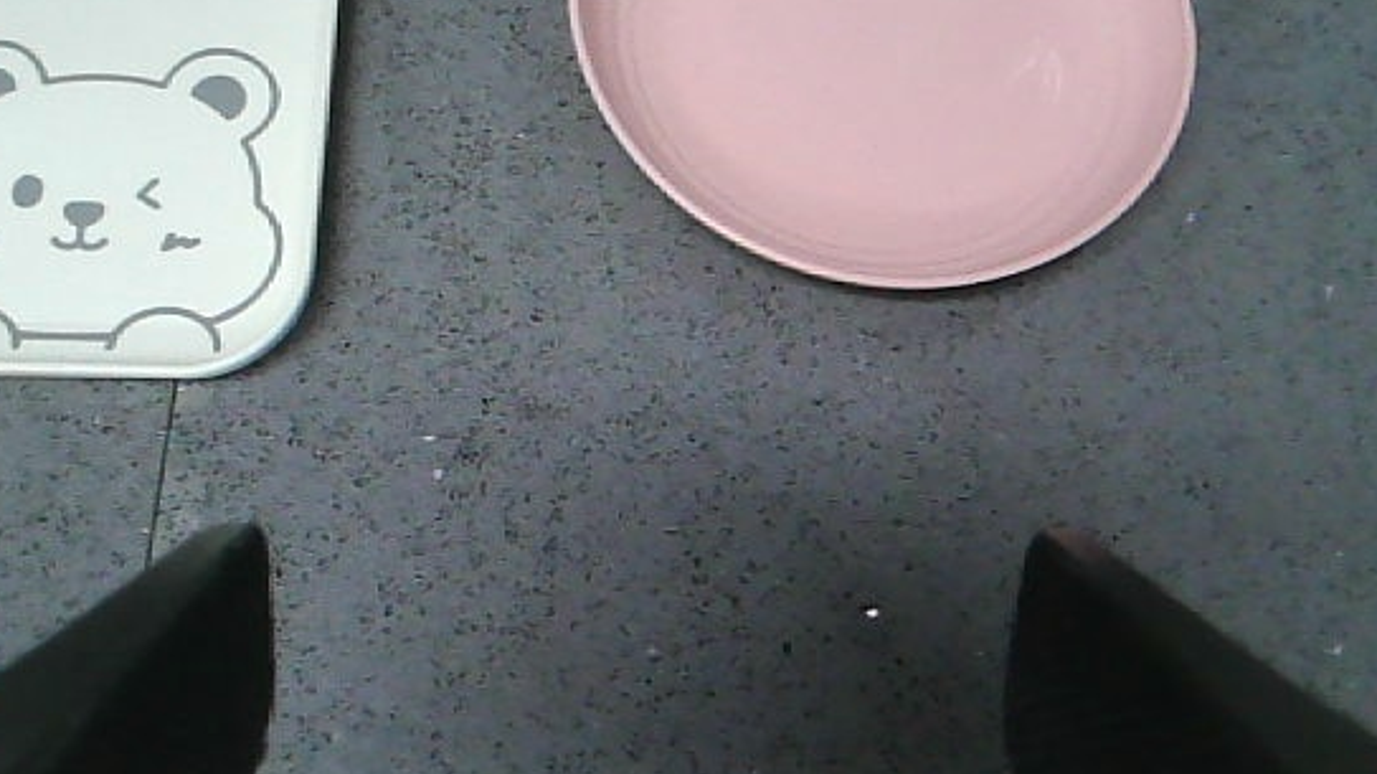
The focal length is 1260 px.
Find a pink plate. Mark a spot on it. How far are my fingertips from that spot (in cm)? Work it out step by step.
Where the fingertips would meet: at (654, 625), depth ~ 12.0 cm
Pink plate: at (883, 19), depth ~ 42.5 cm
Forward = object depth - fingertip depth = 42.5 - 12.0 = 30.5 cm
Right of the fingertips ~ 7.7 cm
Down from the fingertips ~ -12.9 cm
Straight-line distance = sqrt(forward**2 + right**2 + down**2) = sqrt(30.5**2 + 7.7**2 + (-12.9)**2) = 34.0 cm
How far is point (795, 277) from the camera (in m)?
0.39
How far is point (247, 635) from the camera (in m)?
0.11
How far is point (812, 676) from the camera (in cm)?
35.2
